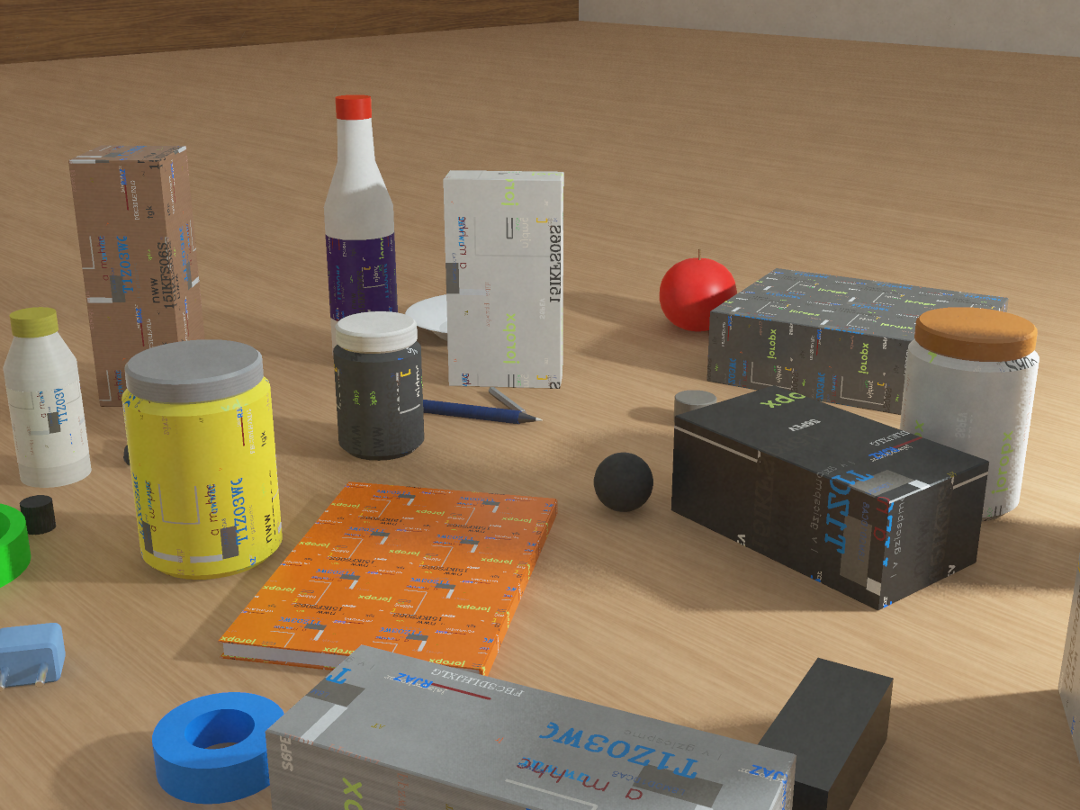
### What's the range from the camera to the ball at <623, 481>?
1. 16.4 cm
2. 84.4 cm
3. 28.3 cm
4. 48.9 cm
2

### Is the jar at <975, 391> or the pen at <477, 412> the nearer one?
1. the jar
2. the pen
1

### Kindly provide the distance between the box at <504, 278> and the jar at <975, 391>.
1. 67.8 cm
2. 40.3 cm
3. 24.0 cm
2

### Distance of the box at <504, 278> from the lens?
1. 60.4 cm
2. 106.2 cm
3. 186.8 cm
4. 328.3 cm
2

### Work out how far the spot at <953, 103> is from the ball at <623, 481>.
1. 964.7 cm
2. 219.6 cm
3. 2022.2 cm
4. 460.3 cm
2

